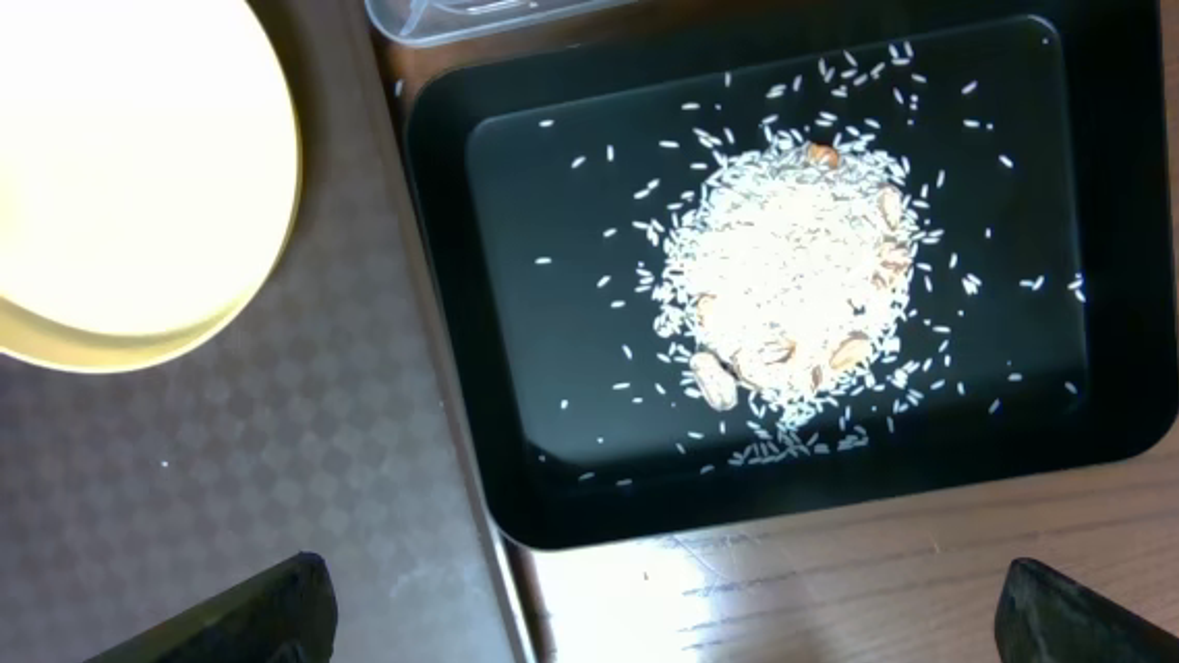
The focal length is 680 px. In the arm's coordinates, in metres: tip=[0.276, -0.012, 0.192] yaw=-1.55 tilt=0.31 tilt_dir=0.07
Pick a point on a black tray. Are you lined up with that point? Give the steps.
Black tray: pixel (1061, 59)
Where the gripper would land: (665, 394)
Offset right in the image ≈ 0.159 m
Offset up in the image ≈ 0.140 m
Image right, in the arm's axes = (cos(yaw), sin(yaw)) = (cos(-1.55), sin(-1.55)) = (0.021, -1.000)
Image up, in the arm's axes = (-sin(yaw), cos(yaw)) = (1.000, 0.021)
Move = offset right × image right + offset up × image up = 0.159 × (0.021, -1.000) + 0.140 × (1.000, 0.021) = (0.143, -0.156) m
Target = tip + move = (0.276, -0.012) + (0.143, -0.156) = (0.419, -0.168) m
Distance to move = √(0.143² + (-0.156)²) = 0.212 m
Lined up (within 0.02 m)? 0.212 ≥ 0.02, so no
